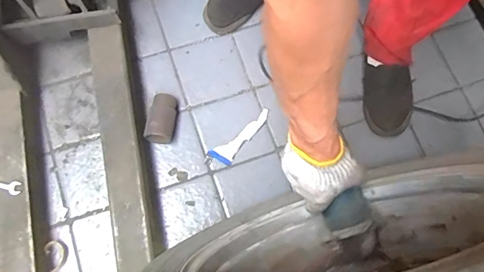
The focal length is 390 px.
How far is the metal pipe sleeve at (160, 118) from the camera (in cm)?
82.8
